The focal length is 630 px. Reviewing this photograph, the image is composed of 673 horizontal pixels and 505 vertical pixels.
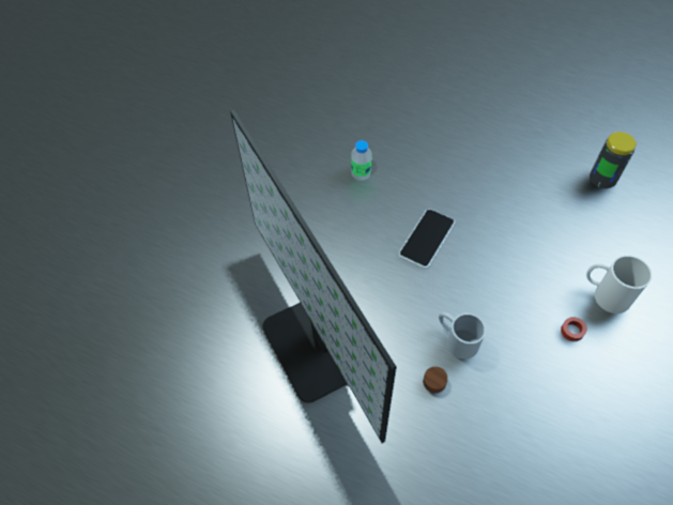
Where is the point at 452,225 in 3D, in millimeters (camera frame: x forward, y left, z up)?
(1528, -279, 66)

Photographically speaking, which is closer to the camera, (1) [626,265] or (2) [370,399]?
(2) [370,399]

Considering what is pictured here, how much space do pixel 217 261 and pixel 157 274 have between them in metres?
0.141

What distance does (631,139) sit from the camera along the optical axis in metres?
1.491

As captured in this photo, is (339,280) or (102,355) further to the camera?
(102,355)

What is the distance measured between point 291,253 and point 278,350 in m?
0.296

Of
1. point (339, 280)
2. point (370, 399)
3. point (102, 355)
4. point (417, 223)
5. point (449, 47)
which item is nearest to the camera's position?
point (339, 280)

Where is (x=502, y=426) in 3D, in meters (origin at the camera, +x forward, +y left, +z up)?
(1.267, -0.332, -0.348)

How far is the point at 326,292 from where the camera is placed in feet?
3.336

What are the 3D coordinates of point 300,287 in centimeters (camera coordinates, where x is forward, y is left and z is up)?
(121.8, 7.0, -6.7)

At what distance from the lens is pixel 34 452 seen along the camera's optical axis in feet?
4.123

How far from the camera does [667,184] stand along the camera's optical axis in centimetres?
159.3

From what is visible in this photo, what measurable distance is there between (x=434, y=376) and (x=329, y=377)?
0.718ft

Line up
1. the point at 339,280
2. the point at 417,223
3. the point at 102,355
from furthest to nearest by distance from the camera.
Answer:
the point at 417,223, the point at 102,355, the point at 339,280

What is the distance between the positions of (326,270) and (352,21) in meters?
1.263

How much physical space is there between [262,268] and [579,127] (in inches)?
36.77

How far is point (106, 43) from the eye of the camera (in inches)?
76.22

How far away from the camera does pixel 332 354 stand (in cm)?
120.8

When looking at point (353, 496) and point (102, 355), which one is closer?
point (353, 496)

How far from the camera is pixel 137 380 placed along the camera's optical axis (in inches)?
52.56

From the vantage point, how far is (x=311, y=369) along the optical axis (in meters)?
1.330

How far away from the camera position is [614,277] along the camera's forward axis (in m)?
1.321

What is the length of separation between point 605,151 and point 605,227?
0.181 metres
